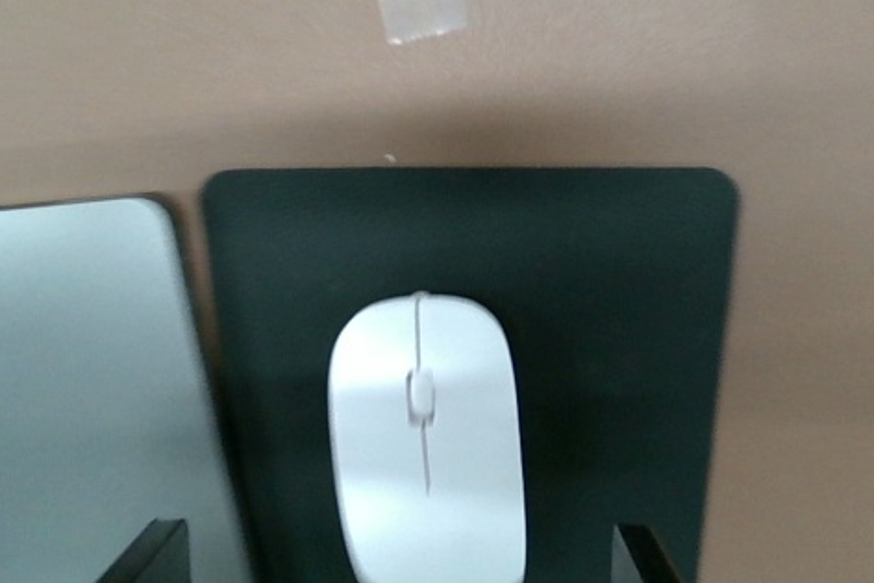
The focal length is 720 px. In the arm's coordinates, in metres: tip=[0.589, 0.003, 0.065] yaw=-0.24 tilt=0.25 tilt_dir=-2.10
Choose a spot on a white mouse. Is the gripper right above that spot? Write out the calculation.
White mouse: at (419, 380)
Where the gripper would land: (428, 408)
Error right in the image ≈ -0.002 m
Error up in the image ≈ 0.010 m
Image right, in the arm's axes = (cos(yaw), sin(yaw)) = (cos(-0.24), sin(-0.24)) = (0.971, -0.238)
Image up, in the arm's axes = (-sin(yaw), cos(yaw)) = (0.238, 0.971)
Move = error right · image right + error up · image up = -0.002 · (0.971, -0.238) + 0.010 · (0.238, 0.971) = (0.000, 0.010) m
New position = tip + move = (0.589, 0.003) + (0.000, 0.010) = (0.589, 0.013) m
Length of the move = √(0.000² + 0.010²) = 0.010 m
Lined up (within 0.02 m)? 0.010 < 0.02, so yes
